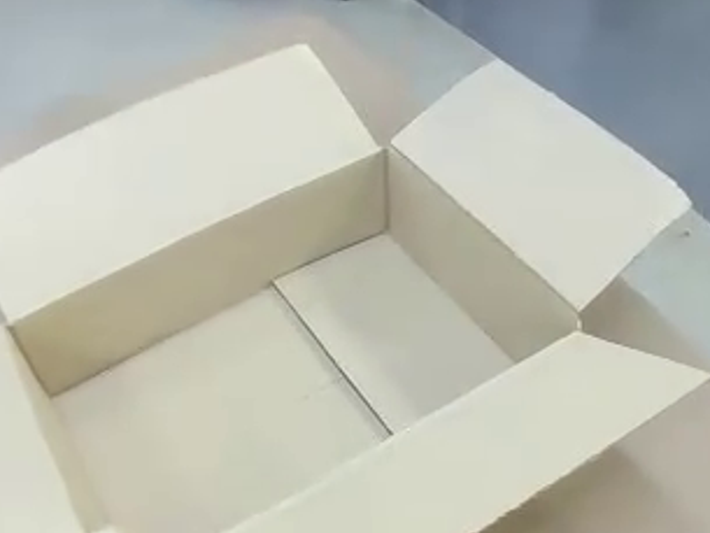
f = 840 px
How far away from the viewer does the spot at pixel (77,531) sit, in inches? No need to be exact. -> The depth is 18 in.
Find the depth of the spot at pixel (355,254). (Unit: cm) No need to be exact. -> Approximately 76 cm.
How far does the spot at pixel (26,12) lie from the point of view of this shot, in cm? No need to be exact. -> It's roughly 323 cm from the lens.
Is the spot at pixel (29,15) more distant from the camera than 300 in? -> No
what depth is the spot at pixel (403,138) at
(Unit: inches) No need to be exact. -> Looks like 28 in.
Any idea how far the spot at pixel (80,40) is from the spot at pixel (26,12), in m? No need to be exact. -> roughly 0.49 m
